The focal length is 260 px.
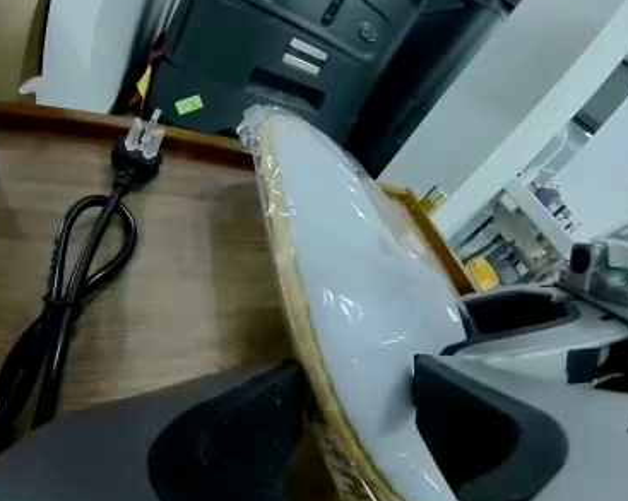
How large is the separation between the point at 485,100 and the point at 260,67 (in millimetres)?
547

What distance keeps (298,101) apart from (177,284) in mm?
642

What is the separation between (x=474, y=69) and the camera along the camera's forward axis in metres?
0.499

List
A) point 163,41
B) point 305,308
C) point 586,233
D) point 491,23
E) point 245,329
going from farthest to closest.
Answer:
point 586,233, point 491,23, point 163,41, point 245,329, point 305,308

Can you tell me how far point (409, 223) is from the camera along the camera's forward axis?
294 millimetres

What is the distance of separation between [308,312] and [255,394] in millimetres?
37

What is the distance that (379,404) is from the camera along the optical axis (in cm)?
9.2

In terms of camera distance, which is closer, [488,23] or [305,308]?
[305,308]

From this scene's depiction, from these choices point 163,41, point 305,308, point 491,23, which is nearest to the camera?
point 305,308

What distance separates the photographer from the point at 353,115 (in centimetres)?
72.2

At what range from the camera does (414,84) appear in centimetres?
78.8

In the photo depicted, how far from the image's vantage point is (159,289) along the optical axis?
4.94 inches

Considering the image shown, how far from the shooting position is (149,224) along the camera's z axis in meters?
0.141

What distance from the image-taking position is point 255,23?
43.2 cm

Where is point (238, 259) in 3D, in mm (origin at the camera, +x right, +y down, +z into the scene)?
(-46, 5, 158)

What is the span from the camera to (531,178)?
86.3 cm

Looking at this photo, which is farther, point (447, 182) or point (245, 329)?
point (447, 182)

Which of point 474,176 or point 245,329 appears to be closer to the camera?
point 245,329

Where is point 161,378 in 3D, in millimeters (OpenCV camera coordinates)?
(-69, 56, 103)

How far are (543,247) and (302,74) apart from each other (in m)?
0.812

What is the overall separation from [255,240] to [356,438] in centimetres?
12.8

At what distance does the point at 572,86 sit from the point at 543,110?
0.106 meters

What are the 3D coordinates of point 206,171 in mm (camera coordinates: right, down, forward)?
(-81, -57, 183)
